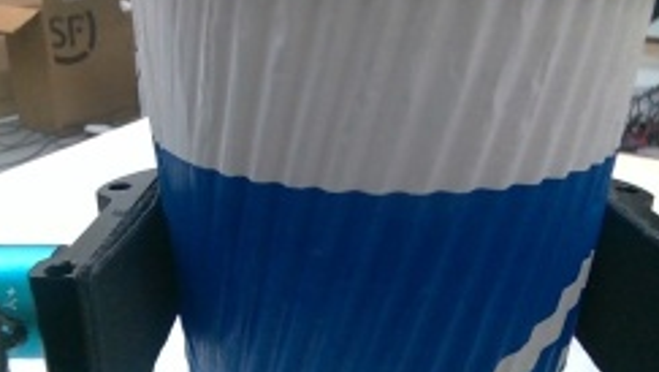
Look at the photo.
- farther from camera: the spot at (39,82) or the spot at (240,221)?
- The spot at (39,82).
- Depth reading at the spot at (69,321)?
- Roughly 70 mm.
- Which sits closer to the camera, the spot at (85,77) or the spot at (231,156), in this frame?
- The spot at (231,156).
- From the camera, how far is the spot at (20,240)?
- Roughly 366 mm.
- please estimate depth for the spot at (33,85)
- Roughly 2438 mm.
- Straight-line distance, the spot at (85,77) to the spot at (240,221)?
- Roughly 2676 mm.
